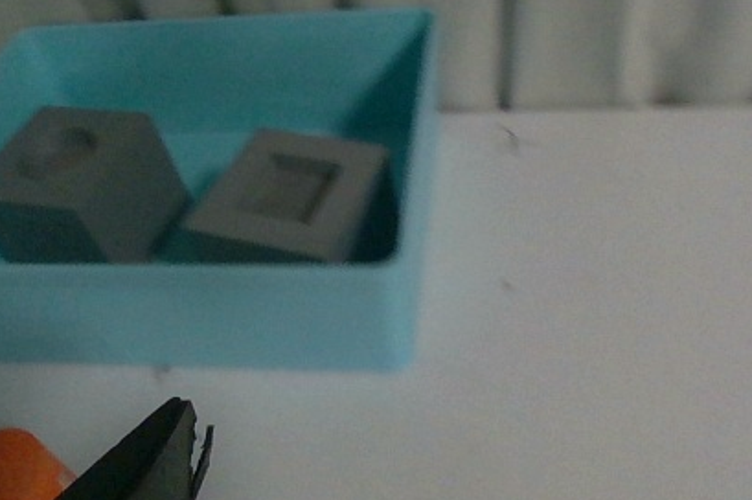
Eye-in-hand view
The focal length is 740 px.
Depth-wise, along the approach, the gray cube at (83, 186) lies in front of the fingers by 31 cm.
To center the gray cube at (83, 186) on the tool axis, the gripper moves 20 cm left and 12 cm down.
